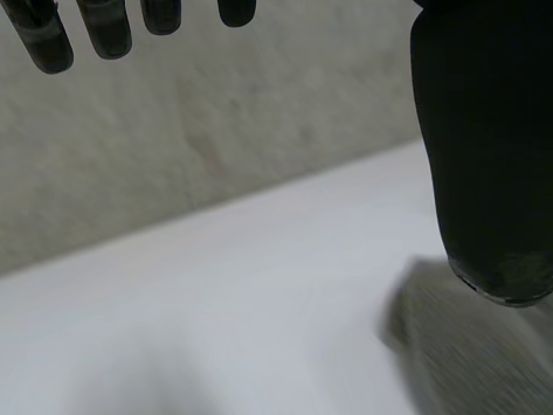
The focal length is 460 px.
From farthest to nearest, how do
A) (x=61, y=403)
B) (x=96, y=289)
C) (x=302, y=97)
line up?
1. (x=302, y=97)
2. (x=96, y=289)
3. (x=61, y=403)

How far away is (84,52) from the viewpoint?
1.976ft

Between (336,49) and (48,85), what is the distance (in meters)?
0.451

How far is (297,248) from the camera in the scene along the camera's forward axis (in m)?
0.561

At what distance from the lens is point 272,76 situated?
73.0 centimetres

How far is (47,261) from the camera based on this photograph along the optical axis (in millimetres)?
650

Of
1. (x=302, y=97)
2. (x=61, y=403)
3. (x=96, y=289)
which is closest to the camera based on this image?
(x=61, y=403)

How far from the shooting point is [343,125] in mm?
811

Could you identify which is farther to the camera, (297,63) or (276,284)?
(297,63)

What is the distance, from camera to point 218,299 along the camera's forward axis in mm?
486

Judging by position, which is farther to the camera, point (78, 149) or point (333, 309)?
point (78, 149)

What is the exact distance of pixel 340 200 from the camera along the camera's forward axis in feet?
2.228

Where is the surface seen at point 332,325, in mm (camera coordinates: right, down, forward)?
(50, 106, 417)

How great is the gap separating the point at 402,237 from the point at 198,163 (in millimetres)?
336

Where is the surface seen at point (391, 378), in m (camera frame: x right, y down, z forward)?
(0.085, 0.127, 0.347)

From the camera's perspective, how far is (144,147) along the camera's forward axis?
671 millimetres

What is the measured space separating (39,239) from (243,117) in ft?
1.163

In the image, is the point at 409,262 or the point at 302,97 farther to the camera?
the point at 302,97

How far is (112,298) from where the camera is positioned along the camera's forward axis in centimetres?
52.5

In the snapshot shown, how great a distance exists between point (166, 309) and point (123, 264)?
147 millimetres

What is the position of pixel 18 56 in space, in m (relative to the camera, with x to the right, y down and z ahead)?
(-0.334, -0.195, 0.569)

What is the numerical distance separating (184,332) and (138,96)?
364 mm

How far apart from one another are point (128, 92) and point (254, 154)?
8.70 inches
